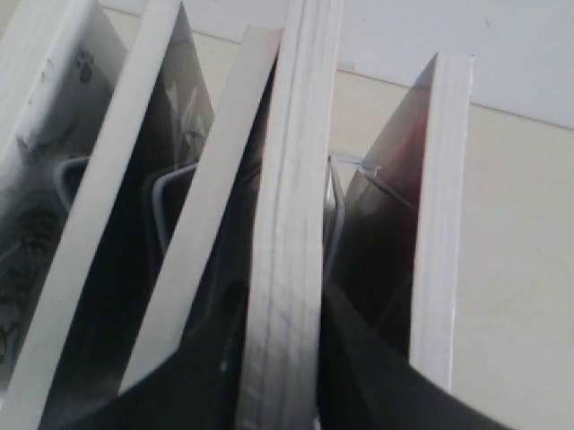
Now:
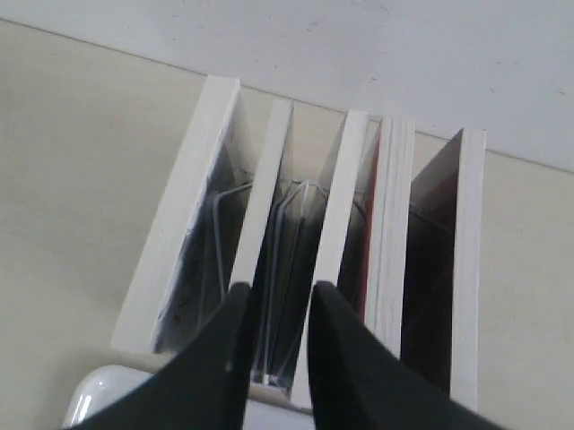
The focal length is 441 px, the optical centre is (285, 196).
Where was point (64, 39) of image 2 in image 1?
out of view
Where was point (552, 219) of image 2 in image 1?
[558, 187]
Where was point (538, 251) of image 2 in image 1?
[541, 226]
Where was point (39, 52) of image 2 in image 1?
out of view
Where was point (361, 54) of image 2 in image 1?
out of view
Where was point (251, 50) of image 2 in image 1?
out of view
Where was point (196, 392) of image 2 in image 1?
on the gripper
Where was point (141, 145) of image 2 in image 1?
hidden
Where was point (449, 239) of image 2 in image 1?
[412, 228]
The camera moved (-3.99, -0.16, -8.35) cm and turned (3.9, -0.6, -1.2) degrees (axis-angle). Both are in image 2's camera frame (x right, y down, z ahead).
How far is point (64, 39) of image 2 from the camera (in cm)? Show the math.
Same point in image 1: out of view, so can't triangulate
Depth by eye ≈ 51.8 cm
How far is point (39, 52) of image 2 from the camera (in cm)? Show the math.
Same point in image 1: out of view, so can't triangulate
Depth by eye ≈ 51.3 cm
